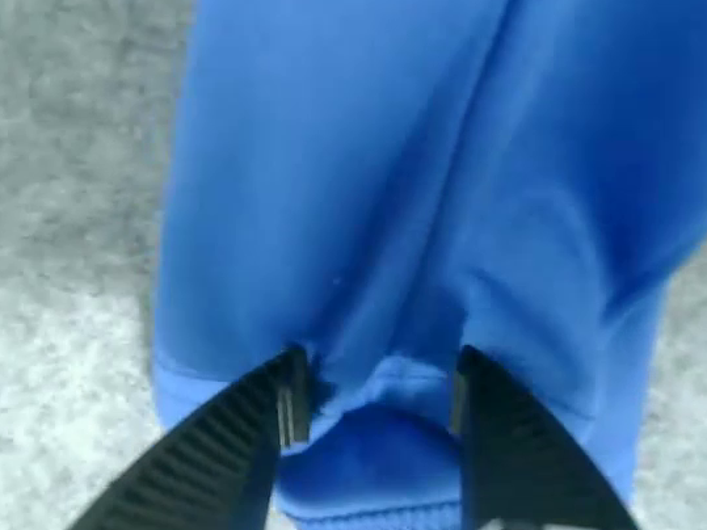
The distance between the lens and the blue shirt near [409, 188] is 12.9 centimeters.
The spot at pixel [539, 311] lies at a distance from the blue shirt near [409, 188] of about 4.0 centimeters.
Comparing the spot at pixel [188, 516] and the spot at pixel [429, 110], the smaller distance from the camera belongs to the spot at pixel [188, 516].
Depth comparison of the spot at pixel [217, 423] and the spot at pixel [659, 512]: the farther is the spot at pixel [659, 512].
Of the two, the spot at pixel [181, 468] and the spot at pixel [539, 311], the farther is the spot at pixel [539, 311].
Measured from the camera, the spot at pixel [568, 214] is 13.2 centimeters away.
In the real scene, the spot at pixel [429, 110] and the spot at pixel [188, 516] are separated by 8.8 centimeters, point to point.
